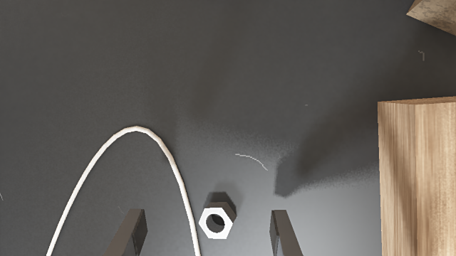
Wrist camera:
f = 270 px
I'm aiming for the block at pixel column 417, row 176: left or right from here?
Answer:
Right.
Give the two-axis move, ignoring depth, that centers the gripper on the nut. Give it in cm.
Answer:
0.0 cm right; 2.5 cm down.
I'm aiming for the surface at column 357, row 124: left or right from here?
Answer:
Right.
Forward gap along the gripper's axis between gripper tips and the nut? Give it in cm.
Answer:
Approx. 2.1 cm.
